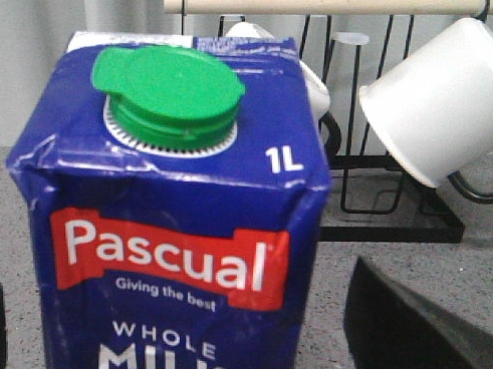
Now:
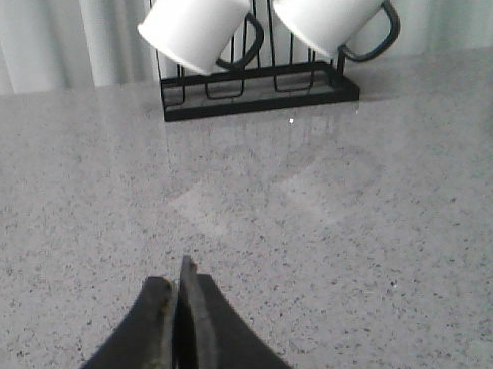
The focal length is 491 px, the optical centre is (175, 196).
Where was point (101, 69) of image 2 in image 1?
hidden
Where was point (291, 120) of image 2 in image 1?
hidden
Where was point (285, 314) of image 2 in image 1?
out of view
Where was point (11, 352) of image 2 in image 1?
out of view
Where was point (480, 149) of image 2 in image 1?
out of view
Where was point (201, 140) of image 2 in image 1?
hidden
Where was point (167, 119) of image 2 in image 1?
hidden
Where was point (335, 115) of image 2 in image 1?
[430, 270]
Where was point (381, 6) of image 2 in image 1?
out of view
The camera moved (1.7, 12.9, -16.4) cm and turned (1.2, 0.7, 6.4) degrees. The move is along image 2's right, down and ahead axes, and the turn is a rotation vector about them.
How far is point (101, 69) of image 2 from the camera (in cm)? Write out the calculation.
Match in image 1: hidden, so can't triangulate
Estimated depth ≈ 70.9 cm
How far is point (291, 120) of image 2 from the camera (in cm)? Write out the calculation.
Match in image 1: hidden, so can't triangulate
Estimated depth ≈ 53.5 cm
